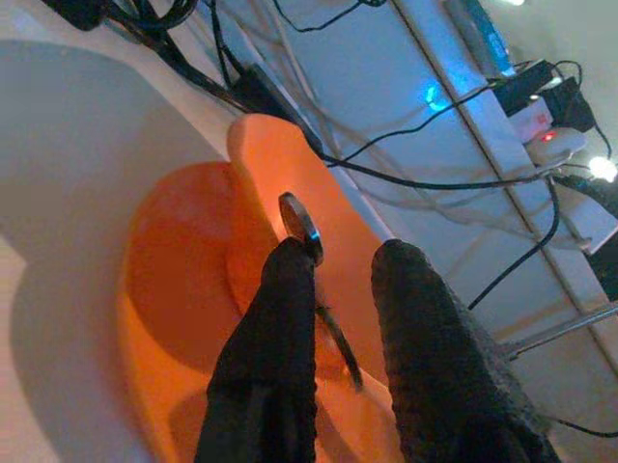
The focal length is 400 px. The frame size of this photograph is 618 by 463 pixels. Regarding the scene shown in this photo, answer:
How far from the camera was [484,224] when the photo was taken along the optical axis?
534mm

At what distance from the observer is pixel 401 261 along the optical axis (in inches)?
3.42

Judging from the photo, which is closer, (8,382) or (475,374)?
(475,374)

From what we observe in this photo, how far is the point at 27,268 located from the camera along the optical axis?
126 mm

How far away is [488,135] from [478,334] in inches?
18.47

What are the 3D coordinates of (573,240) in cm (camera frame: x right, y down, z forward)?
(34.1, 1.0, 50.9)

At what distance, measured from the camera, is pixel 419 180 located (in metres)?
0.510

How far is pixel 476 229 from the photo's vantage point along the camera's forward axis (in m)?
0.539

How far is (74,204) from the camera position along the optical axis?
0.157 meters

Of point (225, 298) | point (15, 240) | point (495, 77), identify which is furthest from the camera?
point (495, 77)

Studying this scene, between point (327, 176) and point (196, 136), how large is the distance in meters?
0.102

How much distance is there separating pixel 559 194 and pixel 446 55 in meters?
0.241

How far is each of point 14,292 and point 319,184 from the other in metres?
0.194

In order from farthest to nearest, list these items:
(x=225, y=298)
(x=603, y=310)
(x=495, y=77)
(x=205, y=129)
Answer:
(x=603, y=310) → (x=495, y=77) → (x=205, y=129) → (x=225, y=298)

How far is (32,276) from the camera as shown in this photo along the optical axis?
126 mm

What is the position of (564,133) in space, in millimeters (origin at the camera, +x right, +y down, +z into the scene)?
(326, -130, 503)

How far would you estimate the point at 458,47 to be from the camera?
43.6 centimetres

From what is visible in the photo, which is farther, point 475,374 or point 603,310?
point 603,310

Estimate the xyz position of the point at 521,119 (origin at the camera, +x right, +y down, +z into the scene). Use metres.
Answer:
(0.282, -0.155, 0.525)

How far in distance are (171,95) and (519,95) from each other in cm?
45.6

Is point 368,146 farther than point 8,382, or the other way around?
point 368,146

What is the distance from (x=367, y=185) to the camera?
1.745 ft

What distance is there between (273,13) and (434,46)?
0.618 feet
